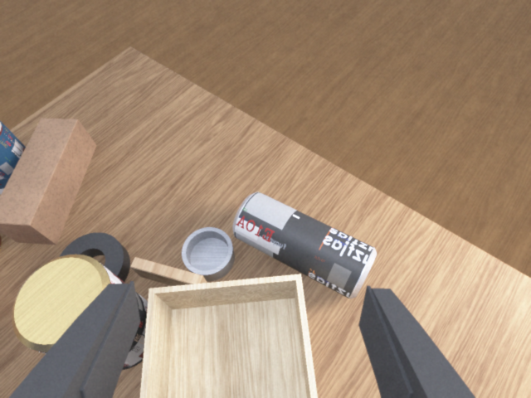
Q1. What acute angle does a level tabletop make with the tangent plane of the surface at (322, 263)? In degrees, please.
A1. 40

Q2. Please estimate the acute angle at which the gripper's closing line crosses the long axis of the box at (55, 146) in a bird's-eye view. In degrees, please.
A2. 86

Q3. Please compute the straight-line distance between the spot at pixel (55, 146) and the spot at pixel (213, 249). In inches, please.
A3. 8.4

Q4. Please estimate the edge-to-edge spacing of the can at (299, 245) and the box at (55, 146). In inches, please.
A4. 7.7

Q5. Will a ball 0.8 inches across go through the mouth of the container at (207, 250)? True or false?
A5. True.

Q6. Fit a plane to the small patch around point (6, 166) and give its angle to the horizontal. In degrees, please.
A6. 90

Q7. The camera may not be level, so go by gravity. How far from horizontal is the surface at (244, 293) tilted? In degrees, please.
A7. 90

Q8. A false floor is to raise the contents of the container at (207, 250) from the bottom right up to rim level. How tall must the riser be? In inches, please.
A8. 0.7

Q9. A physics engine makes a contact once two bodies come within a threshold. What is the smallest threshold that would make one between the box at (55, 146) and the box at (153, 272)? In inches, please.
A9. 4.2

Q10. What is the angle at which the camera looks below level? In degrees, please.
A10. 59

